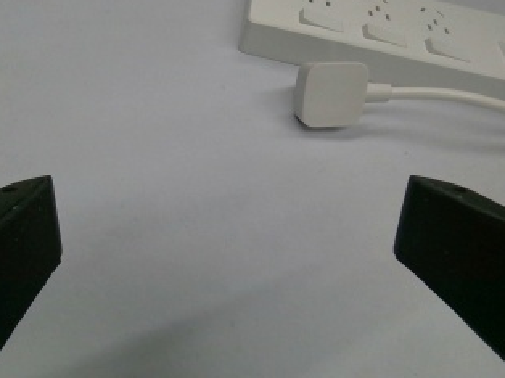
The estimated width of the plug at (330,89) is 39 mm.
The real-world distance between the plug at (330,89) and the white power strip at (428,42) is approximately 101 mm.
